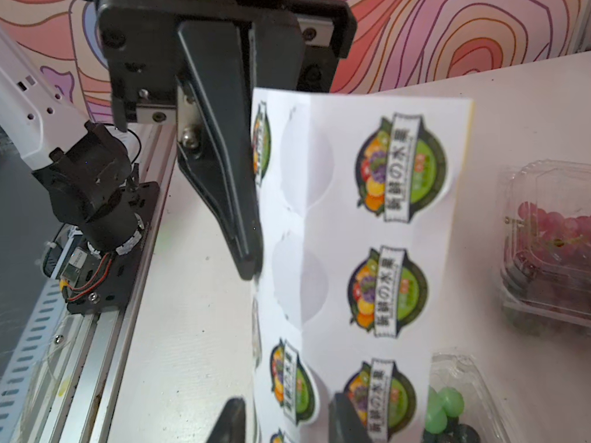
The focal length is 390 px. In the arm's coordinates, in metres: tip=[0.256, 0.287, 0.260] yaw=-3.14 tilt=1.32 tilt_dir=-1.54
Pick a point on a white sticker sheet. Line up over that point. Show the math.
White sticker sheet: at (357, 160)
Spot straight below the gripper: (296, 431)
Offset right in the picture ≈ 0.019 m
Offset up in the picture ≈ 0.026 m
Picture right, in the arm's axes = (cos(yaw), sin(yaw)) = (cos(-3.14), sin(-3.14)) = (-1.000, -0.002)
Picture up, in the arm's axes = (-sin(yaw), cos(yaw)) = (0.002, -1.000)
Move = offset right * picture right + offset up * picture up = 0.019 * (-1.000, -0.002) + 0.026 * (0.002, -1.000) = (-0.019, -0.026) m
Goal = tip + move = (0.256, 0.287) + (-0.019, -0.026) = (0.237, 0.261) m
Length of the move = sqrt((-0.019)^2 + (-0.026)^2) = 0.032 m
Already lined up (within 0.02 m)? 0.032 >= 0.02, so no
